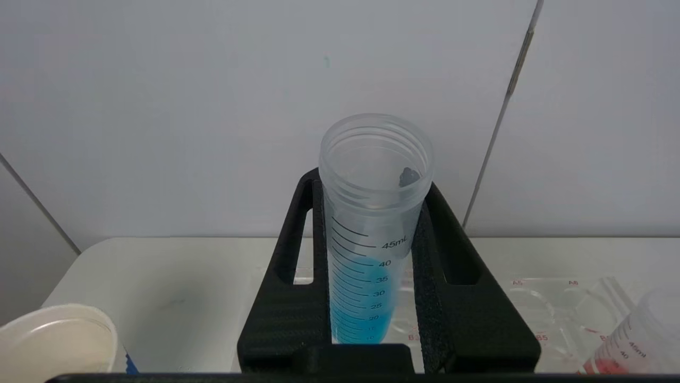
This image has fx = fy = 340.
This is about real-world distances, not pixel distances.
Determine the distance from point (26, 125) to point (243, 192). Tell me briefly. About 6.9 inches.
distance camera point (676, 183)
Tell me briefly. Somewhere near 12.6 inches.
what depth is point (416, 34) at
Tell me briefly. 8.9 inches.
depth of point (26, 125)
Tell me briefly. Point (26, 125) sits about 10.6 inches away.
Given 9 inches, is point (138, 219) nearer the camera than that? No
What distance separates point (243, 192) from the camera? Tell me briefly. Depth: 12.5 inches.
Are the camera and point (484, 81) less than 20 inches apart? Yes
